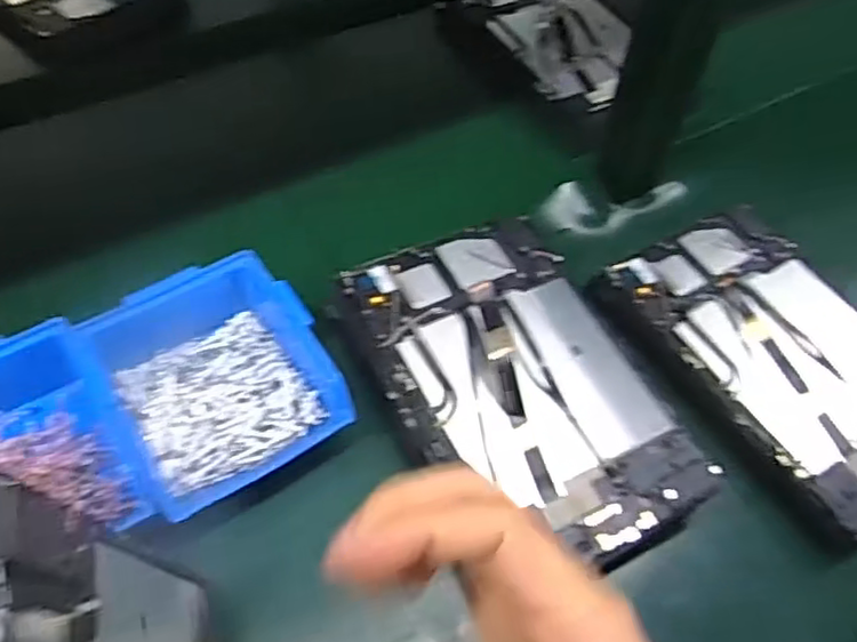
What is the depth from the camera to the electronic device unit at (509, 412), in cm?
48.8
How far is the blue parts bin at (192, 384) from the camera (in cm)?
47.3
